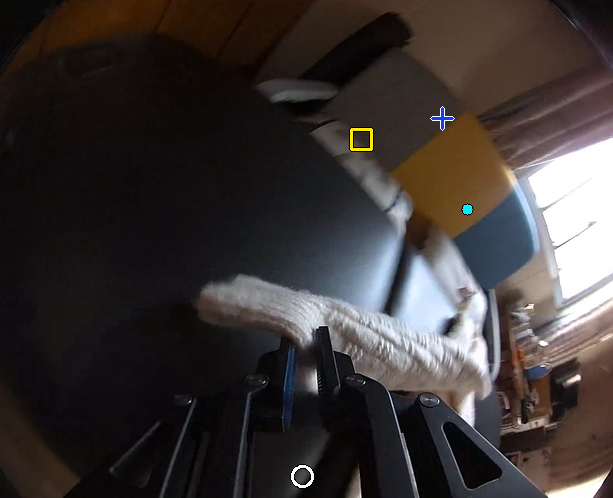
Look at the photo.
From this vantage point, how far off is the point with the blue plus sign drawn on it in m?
0.738m

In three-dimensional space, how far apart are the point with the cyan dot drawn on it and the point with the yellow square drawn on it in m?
0.522m

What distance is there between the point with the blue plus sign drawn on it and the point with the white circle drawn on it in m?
1.081m

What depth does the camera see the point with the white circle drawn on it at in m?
0.146m

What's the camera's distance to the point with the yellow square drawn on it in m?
0.852m

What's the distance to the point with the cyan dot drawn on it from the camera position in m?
0.842m

